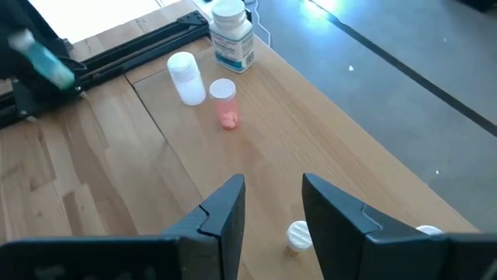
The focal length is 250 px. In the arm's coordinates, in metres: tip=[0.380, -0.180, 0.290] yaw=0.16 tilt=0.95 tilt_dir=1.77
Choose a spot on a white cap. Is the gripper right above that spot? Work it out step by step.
White cap: pixel (299, 241)
Where the gripper would land: (275, 249)
Gap right in the picture ≈ 0.015 m
Gap up in the picture ≈ -0.007 m (measured parallel to the ground, though from here the point appears above the landing spot)
Picture right, in the arm's axes = (cos(yaw), sin(yaw)) = (cos(0.16), sin(0.16)) = (0.987, 0.159)
Picture up, in the arm's axes = (-sin(yaw), cos(yaw)) = (-0.159, 0.987)
Move = gap right · picture right + gap up · picture up = 0.015 · (0.987, 0.159) + (-0.007) · (-0.159, 0.987) = (0.016, -0.005) m
Goal = tip + move = (0.380, -0.180) + (0.016, -0.005) = (0.396, -0.185) m
Distance to move = √(0.016² + (-0.005)²) = 0.017 m
Lined up (within 0.02 m)? 0.017 < 0.02, so yes
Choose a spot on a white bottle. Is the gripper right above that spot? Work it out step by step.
White bottle: pixel (231, 31)
Where the gripper would land: (275, 249)
Gap right in the picture ≈ -0.043 m
Gap up in the picture ≈ 0.232 m
Picture right, in the arm's axes = (cos(yaw), sin(yaw)) = (cos(0.16), sin(0.16)) = (0.987, 0.159)
Picture up, in the arm's axes = (-sin(yaw), cos(yaw)) = (-0.159, 0.987)
Move = gap right · picture right + gap up · picture up = -0.043 · (0.987, 0.159) + 0.232 · (-0.159, 0.987) = (-0.079, 0.222) m
Goal = tip + move = (0.380, -0.180) + (-0.079, 0.222) = (0.301, 0.042) m
Distance to move = √((-0.079)² + 0.222²) = 0.236 m
Lined up (within 0.02 m)? 0.236 ≥ 0.02, so no
